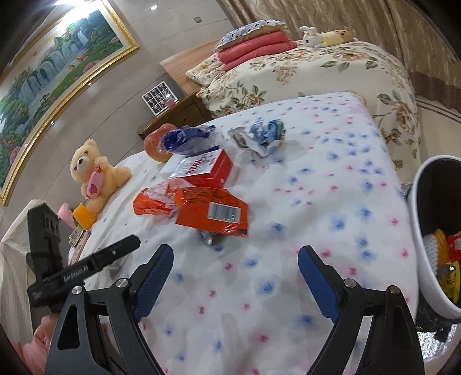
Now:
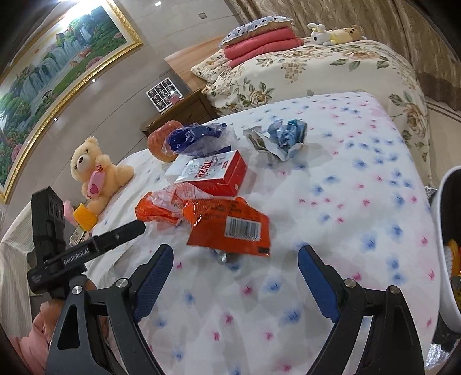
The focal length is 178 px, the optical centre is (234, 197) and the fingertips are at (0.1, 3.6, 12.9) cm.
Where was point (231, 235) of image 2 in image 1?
[213, 217]
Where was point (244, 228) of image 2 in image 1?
[225, 212]
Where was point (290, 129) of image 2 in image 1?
[270, 128]
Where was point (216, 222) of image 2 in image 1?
[201, 206]
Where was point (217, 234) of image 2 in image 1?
[201, 216]
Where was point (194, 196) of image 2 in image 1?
[184, 187]
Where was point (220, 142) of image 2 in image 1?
[209, 142]
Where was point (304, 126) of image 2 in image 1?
[281, 125]
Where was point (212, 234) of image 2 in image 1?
[197, 216]
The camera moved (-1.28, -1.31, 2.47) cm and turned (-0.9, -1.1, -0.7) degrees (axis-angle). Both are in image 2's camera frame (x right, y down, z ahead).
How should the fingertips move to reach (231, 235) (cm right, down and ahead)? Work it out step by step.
Same point in image 1: (213, 217)
Lens distortion: small
Corrected for the turn = (213, 217) rotated by (0.9, 1.1, 0.7) degrees = (216, 214)
Shift in y = 214 − 235 = -21 px
Pixels from centre = 214 − 197 = 17 px
Depth = (focal length × move down − pixels from centre × move ahead) / shift = (178 × (-1.31) − 17 × 2.47) / (-21) = (-233.18 − 41.99) / (-21) = -275.17 / (-21) = 13.1 cm
Right of the camera = (x − centre x) × depth / focal length = (231 − 234) × 13.1 / 178 = -0.2 cm
Down from the camera = (y − centre y) × depth / focal length = (235 − 197) × 13.1 / 178 = 2.8 cm
Offset = (right, down, depth) − fingertips = (-0.2, 2.8, 13.1) − (0.1, 3.6, 12.9) = (-0.3, -0.8, 0.2) cm
Between the fingers? yes
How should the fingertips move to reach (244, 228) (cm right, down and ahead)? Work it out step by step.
Same point in image 1: (225, 212)
Lens distortion: small
Corrected for the turn = (225, 212) rotated by (0.9, 1.1, 0.7) degrees = (228, 209)
Shift in y = 209 − 228 = -19 px
Pixels from centre = 209 − 197 = 12 px
Depth = (focal length × move down − pixels from centre × move ahead) / shift = (178 × (-1.31) − 12 × 2.47) / (-19) = (-233.18 − 29.64) / (-19) = -262.82 / (-19) = 13.8 cm
Right of the camera = (x − centre x) × depth / focal length = (244 − 234) × 13.8 / 178 = 0.8 cm
Down from the camera = (y − centre y) × depth / focal length = (228 − 197) × 13.8 / 178 = 2.4 cm
Offset = (right, down, depth) − fingertips = (0.8, 2.4, 13.8) − (0.1, 3.6, 12.9) = (0.7, -1.2, 0.9) cm
Between the fingers? maybe
